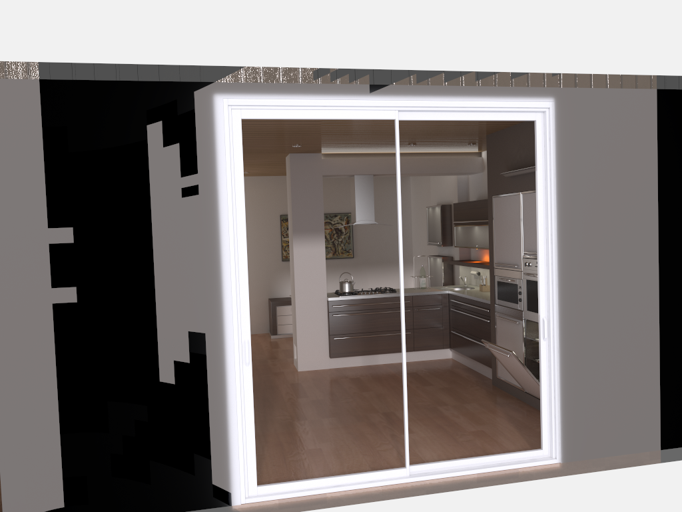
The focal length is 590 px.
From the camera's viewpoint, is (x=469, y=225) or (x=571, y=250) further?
(x=469, y=225)

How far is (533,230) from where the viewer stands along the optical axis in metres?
5.50

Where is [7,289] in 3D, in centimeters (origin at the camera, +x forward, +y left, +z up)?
(349, 197, -20)

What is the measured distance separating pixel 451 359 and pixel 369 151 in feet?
9.51

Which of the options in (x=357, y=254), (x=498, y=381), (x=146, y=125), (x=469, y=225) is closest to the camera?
(x=146, y=125)

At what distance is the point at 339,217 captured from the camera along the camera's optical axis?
1038 cm

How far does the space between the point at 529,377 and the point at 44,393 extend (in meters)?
3.84

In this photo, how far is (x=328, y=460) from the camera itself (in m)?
4.50

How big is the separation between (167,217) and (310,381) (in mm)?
3687

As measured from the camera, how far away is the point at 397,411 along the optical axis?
222 inches

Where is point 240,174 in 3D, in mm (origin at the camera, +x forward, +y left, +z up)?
(3772, 640, 521)

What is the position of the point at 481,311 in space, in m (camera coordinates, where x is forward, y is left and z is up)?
(6.73, -1.60, -0.63)

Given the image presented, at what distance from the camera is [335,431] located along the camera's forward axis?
515 cm

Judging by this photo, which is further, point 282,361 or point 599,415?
point 282,361

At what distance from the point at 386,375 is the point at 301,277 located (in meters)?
1.59

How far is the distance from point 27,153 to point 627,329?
4.22 metres

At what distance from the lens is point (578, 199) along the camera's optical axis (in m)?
4.25

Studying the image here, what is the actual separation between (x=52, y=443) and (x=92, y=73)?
2.24 m

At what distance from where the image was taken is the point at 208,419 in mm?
3759

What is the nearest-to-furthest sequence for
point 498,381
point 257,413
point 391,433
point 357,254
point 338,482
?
point 338,482, point 391,433, point 257,413, point 498,381, point 357,254

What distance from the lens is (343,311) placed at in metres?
7.38

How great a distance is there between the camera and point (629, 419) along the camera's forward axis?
4.40 m

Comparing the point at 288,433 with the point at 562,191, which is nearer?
the point at 562,191
